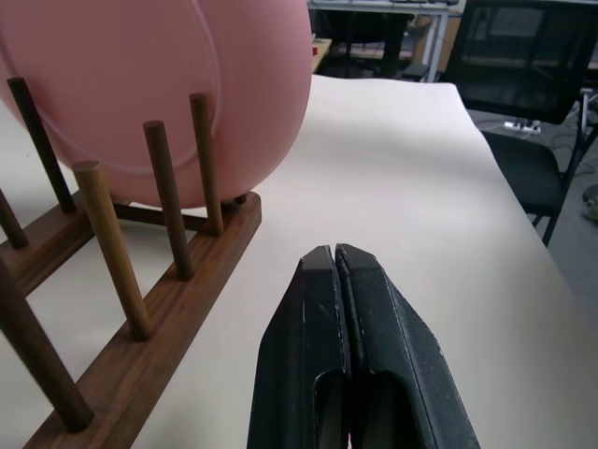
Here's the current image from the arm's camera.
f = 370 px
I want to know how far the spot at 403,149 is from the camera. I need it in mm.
368 millimetres.
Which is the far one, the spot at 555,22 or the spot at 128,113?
The spot at 555,22.
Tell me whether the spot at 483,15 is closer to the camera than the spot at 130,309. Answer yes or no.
No.
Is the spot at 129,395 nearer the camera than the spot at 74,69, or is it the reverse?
The spot at 129,395.
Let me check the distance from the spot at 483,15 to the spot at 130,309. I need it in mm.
1454 millimetres.
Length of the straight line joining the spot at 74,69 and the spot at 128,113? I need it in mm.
33 millimetres.
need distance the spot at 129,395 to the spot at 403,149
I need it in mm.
319 millimetres.
